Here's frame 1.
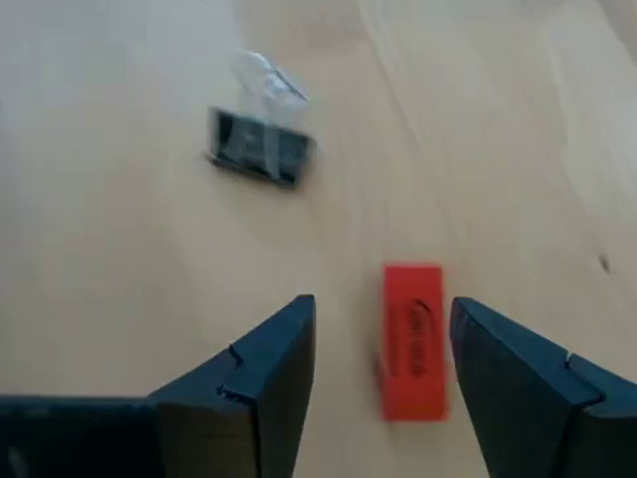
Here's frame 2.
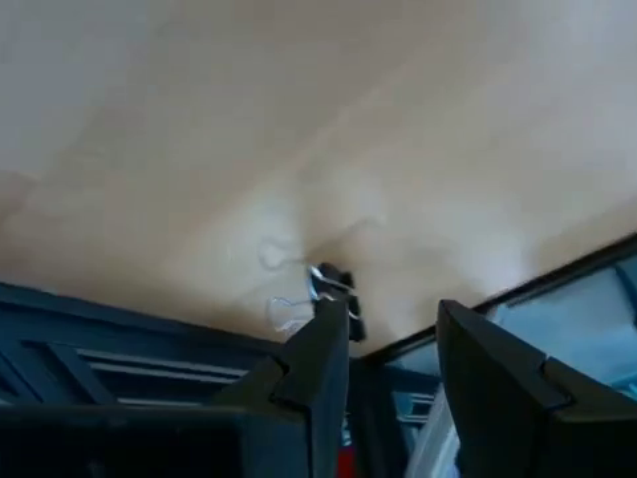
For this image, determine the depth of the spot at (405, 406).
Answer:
310 millimetres.
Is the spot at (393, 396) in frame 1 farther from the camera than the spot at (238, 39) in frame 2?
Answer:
Yes.
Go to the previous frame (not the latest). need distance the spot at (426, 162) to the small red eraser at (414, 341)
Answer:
65 millimetres.
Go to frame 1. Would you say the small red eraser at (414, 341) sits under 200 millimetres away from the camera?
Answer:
Yes.
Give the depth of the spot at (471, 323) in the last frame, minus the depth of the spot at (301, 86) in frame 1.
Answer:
-76 millimetres.
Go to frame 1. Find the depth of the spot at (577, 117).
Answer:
156 millimetres.
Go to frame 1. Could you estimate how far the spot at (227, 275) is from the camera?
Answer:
147 millimetres.
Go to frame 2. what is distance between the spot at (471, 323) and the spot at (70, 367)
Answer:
150 millimetres.
